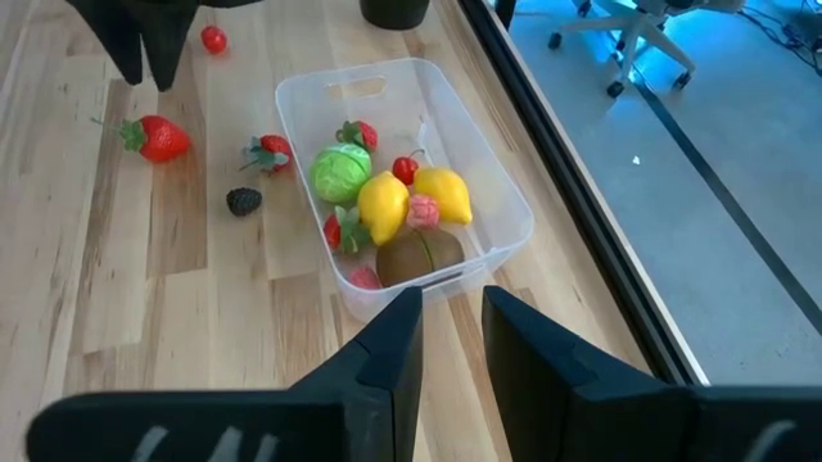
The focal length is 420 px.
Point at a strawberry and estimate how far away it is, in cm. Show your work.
Position in the image: (357, 134)
Edge pixels: (341, 128), (377, 140)
Size in the image = √((377 − 341)² + (140 − 128)²) = 38 px
Real size ≈ 3.3 cm
Depth = focal length × real size / size in the image = 420 × 3.3 / 38 = 36.5 cm
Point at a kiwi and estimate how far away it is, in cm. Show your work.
Position in the image: (424, 250)
Edge pixels: (377, 265), (457, 239)
Size in the image = √((457 − 377)² + (265 − 239)²) = 84 px
Real size ≈ 6.4 cm
Depth = focal length × real size / size in the image = 420 × 6.4 / 84 = 32.0 cm
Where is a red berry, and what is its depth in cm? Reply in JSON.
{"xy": [212, 36], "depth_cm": 42.7}
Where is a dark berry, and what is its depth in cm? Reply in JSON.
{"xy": [244, 199], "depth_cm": 33.6}
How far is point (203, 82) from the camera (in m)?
0.419
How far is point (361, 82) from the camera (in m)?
0.375
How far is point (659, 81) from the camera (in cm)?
193.2
